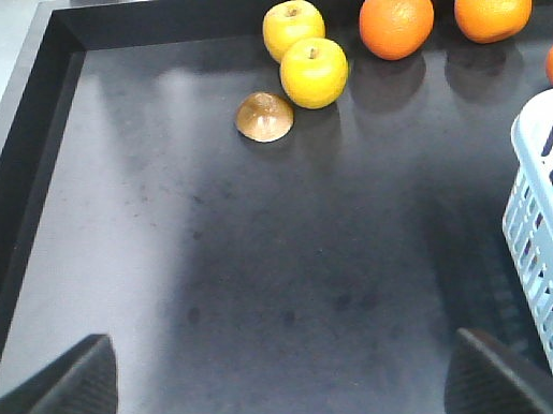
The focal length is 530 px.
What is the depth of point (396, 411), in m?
0.44
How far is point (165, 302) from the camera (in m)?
0.52
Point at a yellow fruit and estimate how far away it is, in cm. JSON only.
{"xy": [314, 67], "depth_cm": 60.7}
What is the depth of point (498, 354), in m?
0.11
